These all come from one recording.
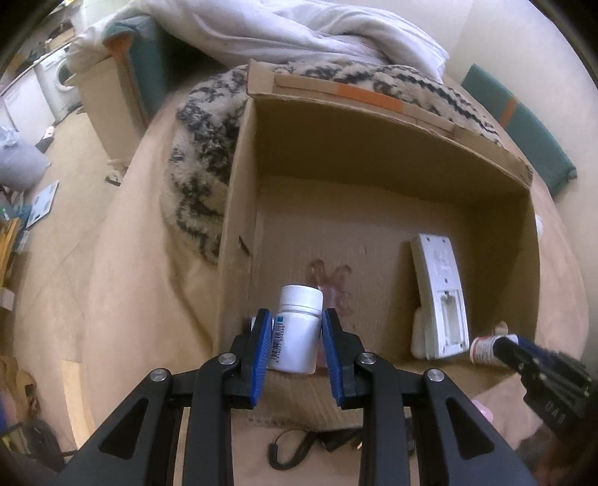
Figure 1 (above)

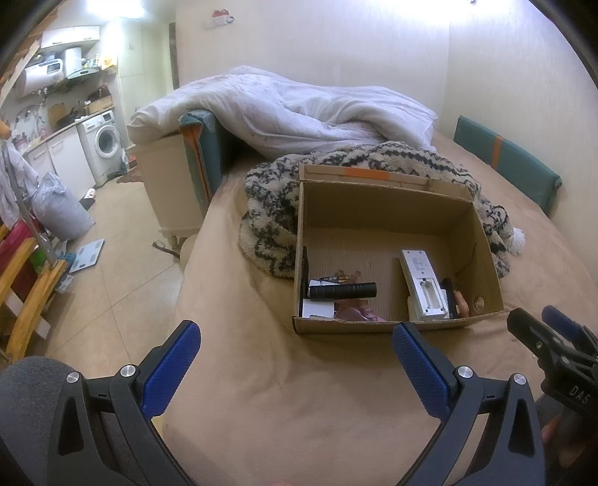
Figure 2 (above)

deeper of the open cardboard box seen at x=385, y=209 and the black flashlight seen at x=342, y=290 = the open cardboard box
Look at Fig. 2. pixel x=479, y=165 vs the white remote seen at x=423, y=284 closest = the white remote seen at x=423, y=284
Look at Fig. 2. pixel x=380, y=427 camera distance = 20 cm
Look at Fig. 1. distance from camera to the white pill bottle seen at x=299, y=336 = 11 cm
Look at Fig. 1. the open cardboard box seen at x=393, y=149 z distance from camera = 15 cm
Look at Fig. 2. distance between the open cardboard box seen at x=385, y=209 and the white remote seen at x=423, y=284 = 13 cm
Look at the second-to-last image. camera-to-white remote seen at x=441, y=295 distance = 18 cm
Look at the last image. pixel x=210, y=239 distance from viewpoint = 43 cm
